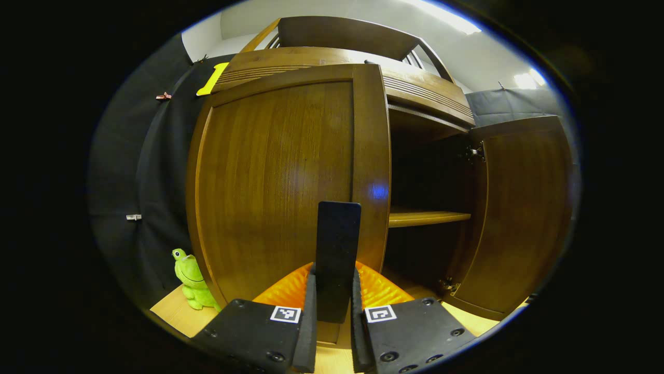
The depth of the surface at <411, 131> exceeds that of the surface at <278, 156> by 6.0 inches.
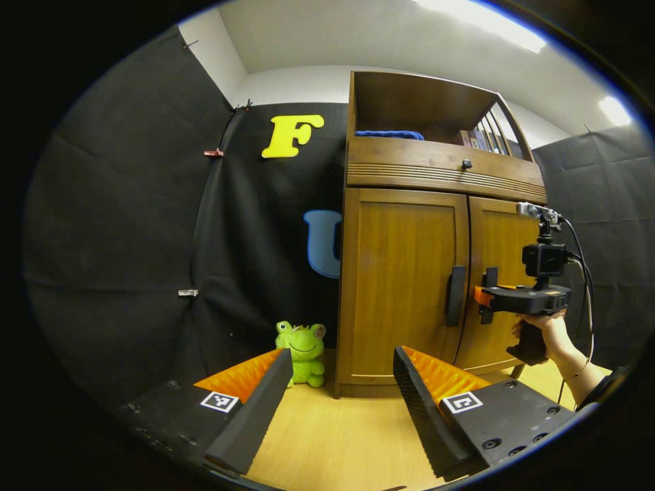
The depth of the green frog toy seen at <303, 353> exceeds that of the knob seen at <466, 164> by 4.6 inches.
